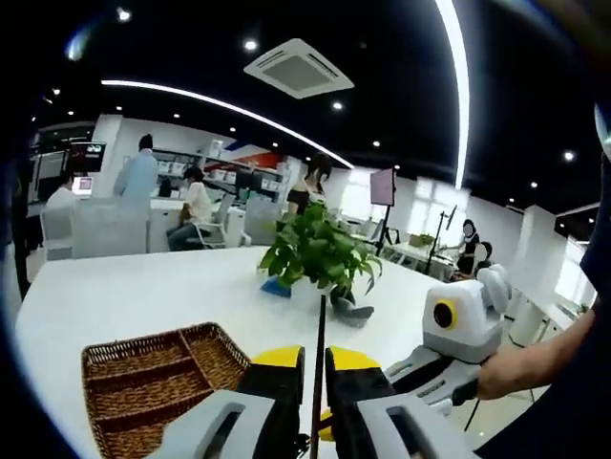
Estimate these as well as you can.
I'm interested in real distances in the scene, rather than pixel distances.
* **straight-line distance the spot at pixel 205,270 to the spot at pixel 221,229:** 4.8 ft.
* **straight-line distance the spot at pixel 251,228 to the spot at pixel 405,273:** 5.7 ft.
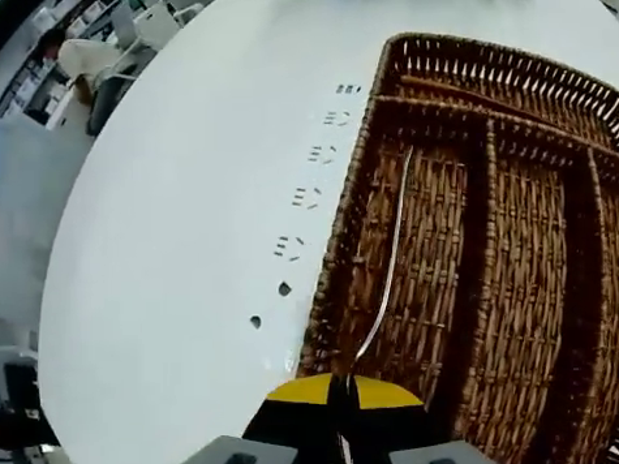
* **straight-line distance the spot at pixel 541,416 to the spot at pixel 460,54:** 1.0 ft.
* **straight-line distance the spot at pixel 252,339 to the spot at pixel 528,82:** 1.1 ft.
